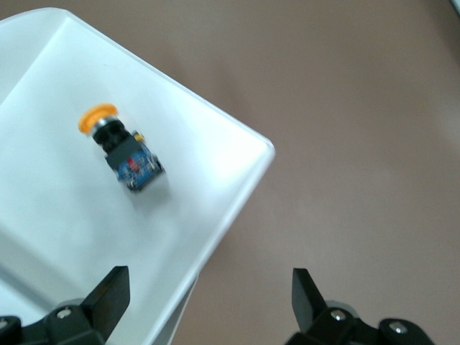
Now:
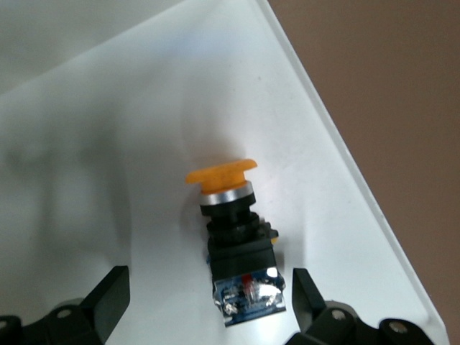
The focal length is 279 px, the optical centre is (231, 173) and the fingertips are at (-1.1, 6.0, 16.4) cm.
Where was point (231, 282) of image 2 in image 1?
[123, 167]
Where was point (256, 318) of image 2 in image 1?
[145, 179]
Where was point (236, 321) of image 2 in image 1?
[136, 188]
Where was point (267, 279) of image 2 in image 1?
[140, 156]
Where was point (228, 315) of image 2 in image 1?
[131, 186]
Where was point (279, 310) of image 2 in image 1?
[160, 171]
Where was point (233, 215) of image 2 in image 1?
[109, 132]
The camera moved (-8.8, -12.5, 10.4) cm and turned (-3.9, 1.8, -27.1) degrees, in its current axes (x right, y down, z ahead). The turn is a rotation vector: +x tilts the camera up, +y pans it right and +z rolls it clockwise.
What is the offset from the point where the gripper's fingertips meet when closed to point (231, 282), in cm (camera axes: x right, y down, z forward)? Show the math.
In image 1: (123, 167)
Lens distortion: small
Corrected for the turn = (123, 167) rotated by (3.9, -1.8, 27.1) degrees = (131, 97)
Parallax in y = 97 - 282 = -185 px
Pixels from centre = 97 - 173 = -76 px
Depth = (focal length * move down - pixels from centre * move ahead) / parallax = (279 * (-12.5) - (-76) * 10.4) / (-185) = (-3487.5 - (-790.4)) / (-185) = -2697.1 / (-185) = 14.6 cm
Right of the camera = (x - centre x) * depth / focal length = (231 - 231) * 14.6 / 279 = 0.0 cm
Down from the camera = (y - centre y) * depth / focal length = (282 - 173) * 14.6 / 279 = 5.7 cm
From the fingertips = (right, down, depth) - fingertips = (0.0, 5.7, 14.6) - (-1.1, 6.0, 16.4) = (1.1, -0.3, -1.8) cm
Between the fingers? yes
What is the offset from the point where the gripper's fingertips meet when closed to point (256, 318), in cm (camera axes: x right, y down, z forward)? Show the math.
In image 1: (145, 179)
Lens distortion: small
Corrected for the turn = (145, 179) rotated by (3.9, -1.8, 27.1) degrees = (146, 118)
Parallax in y = 118 - 318 = -200 px
Pixels from centre = 118 - 173 = -55 px
Depth = (focal length * move down - pixels from centre * move ahead) / parallax = (279 * (-12.5) - (-55) * 10.4) / (-200) = (-3487.5 - (-572)) / (-200) = -2915.5 / (-200) = 14.6 cm
Right of the camera = (x - centre x) * depth / focal length = (256 - 231) * 14.6 / 279 = 1.3 cm
Down from the camera = (y - centre y) * depth / focal length = (318 - 173) * 14.6 / 279 = 7.6 cm
From the fingertips = (right, down, depth) - fingertips = (1.3, 7.6, 14.6) - (-1.1, 6.0, 16.4) = (2.4, 1.6, -1.8) cm
Between the fingers? maybe
